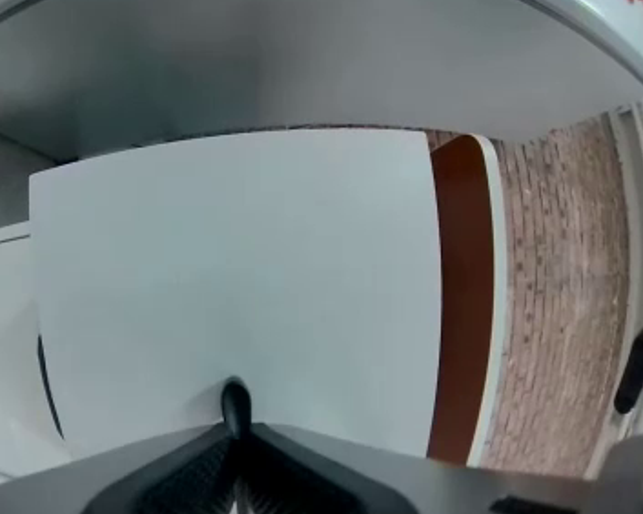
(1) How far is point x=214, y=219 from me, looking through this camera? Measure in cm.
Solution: 10.2
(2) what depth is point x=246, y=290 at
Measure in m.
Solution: 0.104
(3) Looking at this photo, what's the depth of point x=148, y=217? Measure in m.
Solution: 0.096
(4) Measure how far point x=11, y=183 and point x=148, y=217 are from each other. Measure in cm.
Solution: 71.8
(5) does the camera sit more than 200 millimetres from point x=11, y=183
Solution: Yes.
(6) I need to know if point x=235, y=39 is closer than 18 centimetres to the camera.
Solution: No.
